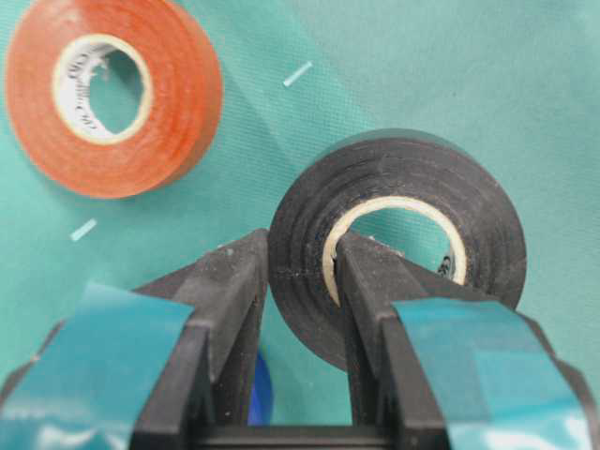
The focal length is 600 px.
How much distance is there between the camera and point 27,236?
24.3cm

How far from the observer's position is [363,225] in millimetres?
215

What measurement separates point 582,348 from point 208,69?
16.6 cm

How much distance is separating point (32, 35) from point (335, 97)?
108 mm

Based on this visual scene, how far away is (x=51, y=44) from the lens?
8.14 inches

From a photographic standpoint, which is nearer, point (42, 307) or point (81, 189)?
point (81, 189)

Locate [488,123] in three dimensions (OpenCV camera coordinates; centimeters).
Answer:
(7.0, -3.4, 20.9)

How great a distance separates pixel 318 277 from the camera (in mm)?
159

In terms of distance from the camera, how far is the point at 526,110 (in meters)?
0.21

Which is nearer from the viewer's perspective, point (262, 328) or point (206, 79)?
point (206, 79)

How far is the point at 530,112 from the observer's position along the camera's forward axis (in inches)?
8.15

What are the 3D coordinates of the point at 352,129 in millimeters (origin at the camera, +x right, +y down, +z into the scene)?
(22, -33, 214)

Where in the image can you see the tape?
(403,216)

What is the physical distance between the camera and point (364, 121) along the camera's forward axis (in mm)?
213

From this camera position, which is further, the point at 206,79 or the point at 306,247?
the point at 206,79

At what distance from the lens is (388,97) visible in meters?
0.21

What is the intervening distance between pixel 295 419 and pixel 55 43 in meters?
0.17
